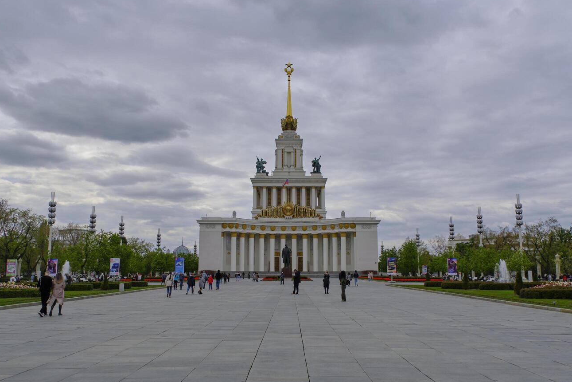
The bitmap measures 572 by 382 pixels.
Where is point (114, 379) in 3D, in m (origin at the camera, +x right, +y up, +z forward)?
(-2.77, -3.04, 7.61)

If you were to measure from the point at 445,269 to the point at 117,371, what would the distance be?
3039 inches

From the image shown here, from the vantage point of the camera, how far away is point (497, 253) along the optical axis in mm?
69327

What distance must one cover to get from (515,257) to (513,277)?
2424 cm

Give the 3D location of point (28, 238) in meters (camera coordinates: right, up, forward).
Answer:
(-40.86, -7.46, 75.27)

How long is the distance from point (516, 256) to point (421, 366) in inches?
1983

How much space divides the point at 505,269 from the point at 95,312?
217 feet

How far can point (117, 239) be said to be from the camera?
196 ft

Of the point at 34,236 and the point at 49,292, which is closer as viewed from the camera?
the point at 49,292

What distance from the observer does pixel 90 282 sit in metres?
43.9

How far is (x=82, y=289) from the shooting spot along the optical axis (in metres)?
39.4

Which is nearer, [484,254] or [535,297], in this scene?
[535,297]

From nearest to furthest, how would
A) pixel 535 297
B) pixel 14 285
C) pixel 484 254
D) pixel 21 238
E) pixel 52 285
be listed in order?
pixel 52 285, pixel 535 297, pixel 14 285, pixel 484 254, pixel 21 238

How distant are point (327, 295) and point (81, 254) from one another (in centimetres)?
4233

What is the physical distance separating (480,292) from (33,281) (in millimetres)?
41475

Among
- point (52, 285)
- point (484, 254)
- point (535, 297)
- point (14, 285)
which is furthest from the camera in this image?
point (484, 254)

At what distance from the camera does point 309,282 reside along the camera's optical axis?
6411 centimetres

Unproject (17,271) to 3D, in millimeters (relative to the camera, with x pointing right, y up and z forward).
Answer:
(-34553, -10355, 61182)

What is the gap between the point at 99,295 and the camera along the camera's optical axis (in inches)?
1306

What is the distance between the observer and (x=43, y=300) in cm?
1821

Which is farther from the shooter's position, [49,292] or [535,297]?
[535,297]

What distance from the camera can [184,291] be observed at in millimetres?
41647

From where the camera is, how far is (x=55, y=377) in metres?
7.81
